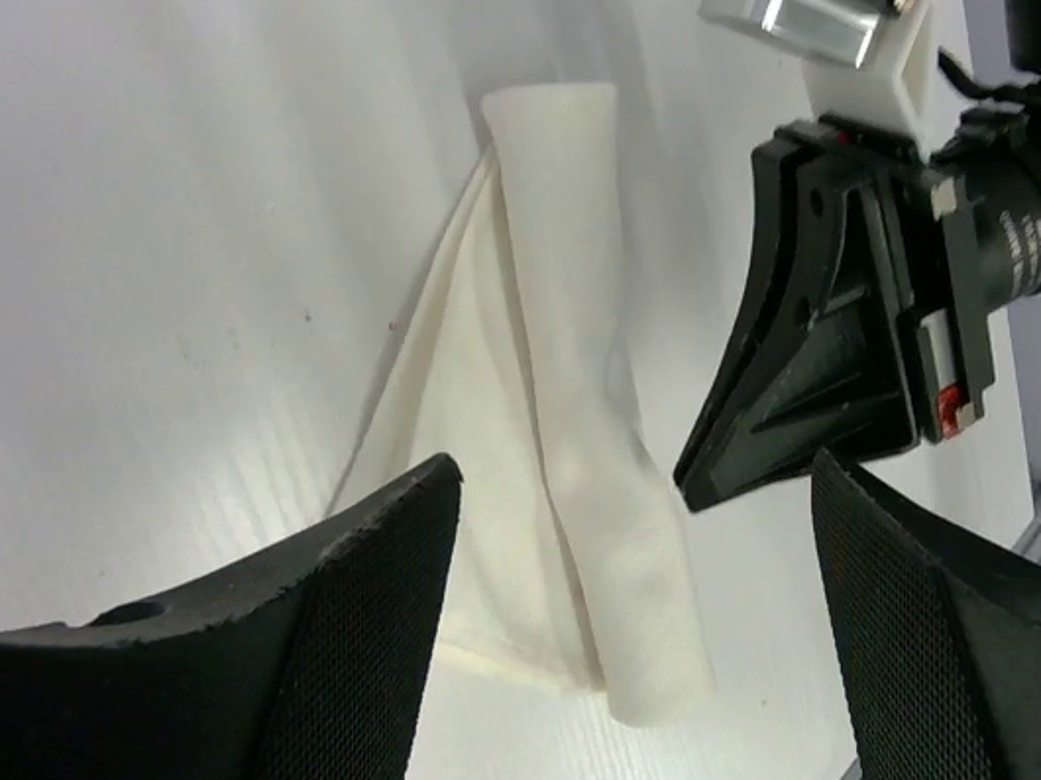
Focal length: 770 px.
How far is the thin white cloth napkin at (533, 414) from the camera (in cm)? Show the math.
True size ≈ 10.6 cm
Edge pixels: (364, 443), (635, 398)
Size in pixels = √((635 - 364)² + (443 - 398)²) = 275 px
Depth = focal length · true size / size in pixels = 770 · 10.6 / 275 = 29.7 cm
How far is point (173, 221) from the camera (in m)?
0.220
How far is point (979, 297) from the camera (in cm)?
22.6
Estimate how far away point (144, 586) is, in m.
0.214
